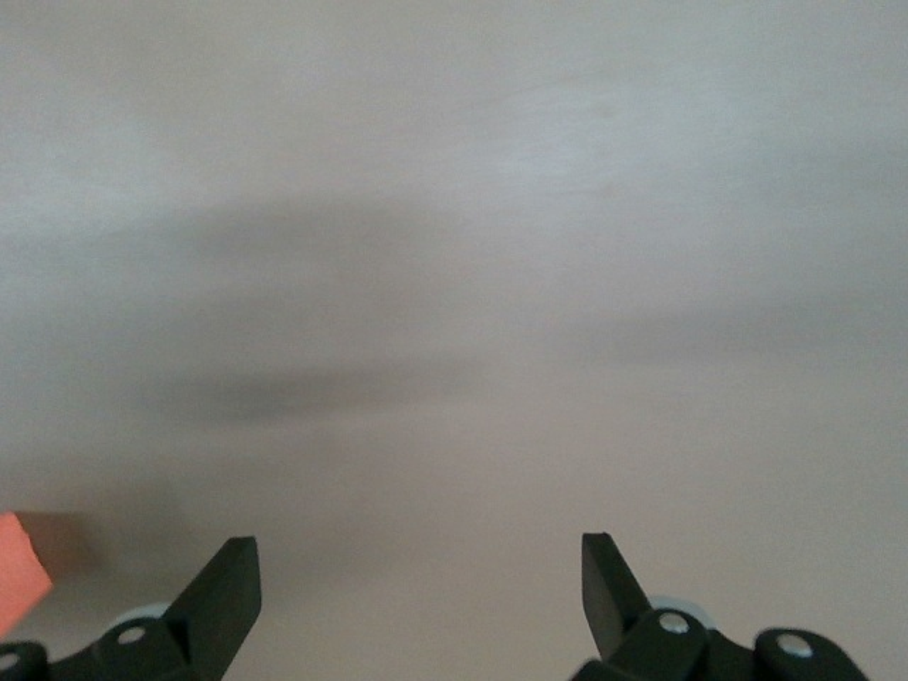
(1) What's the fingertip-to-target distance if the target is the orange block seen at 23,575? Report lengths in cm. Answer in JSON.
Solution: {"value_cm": 38.4}
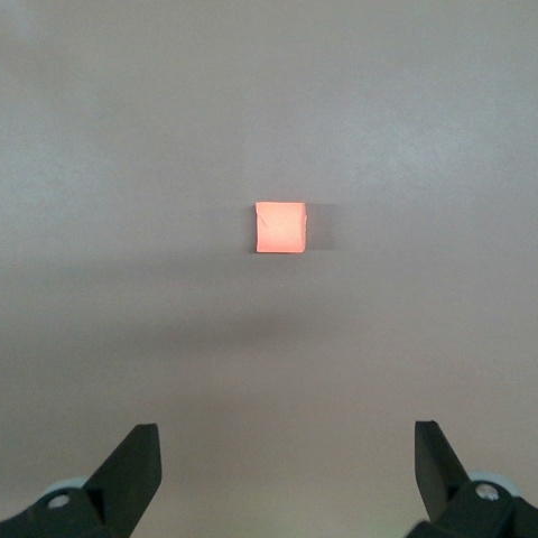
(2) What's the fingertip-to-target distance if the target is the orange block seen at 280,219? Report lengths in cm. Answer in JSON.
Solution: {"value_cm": 41.4}
